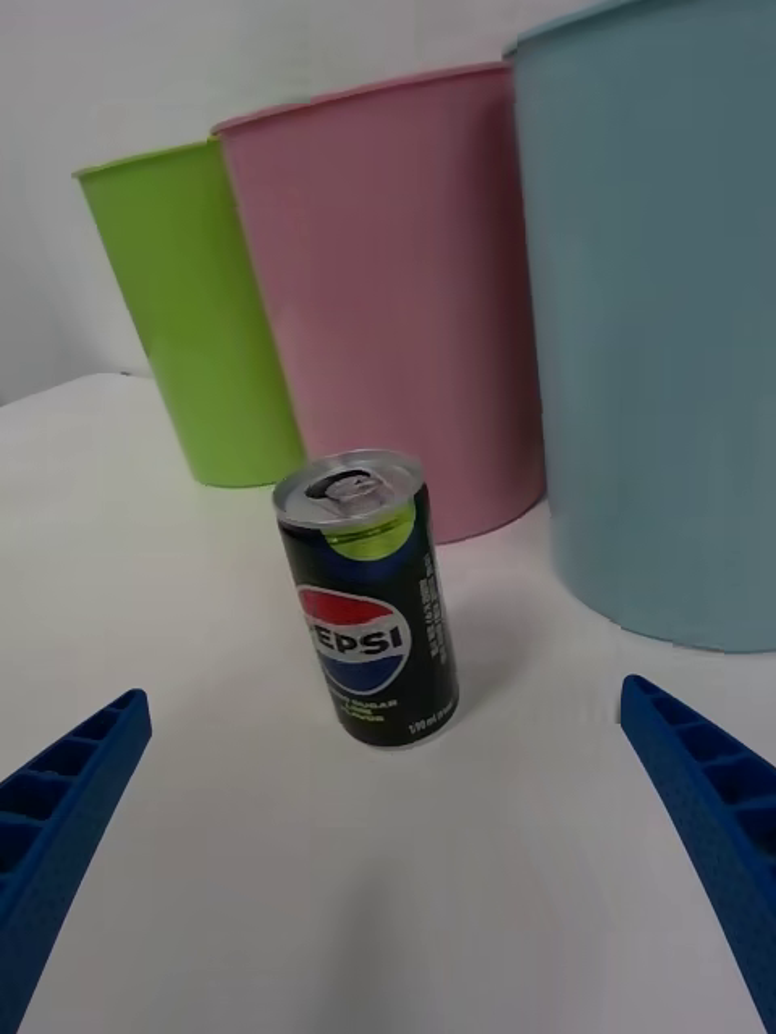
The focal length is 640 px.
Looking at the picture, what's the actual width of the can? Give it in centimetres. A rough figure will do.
Close to 5 cm.
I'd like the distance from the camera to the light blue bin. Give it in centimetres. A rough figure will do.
Estimated at 18 cm.
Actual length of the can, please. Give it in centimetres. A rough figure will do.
Looks like 11 cm.
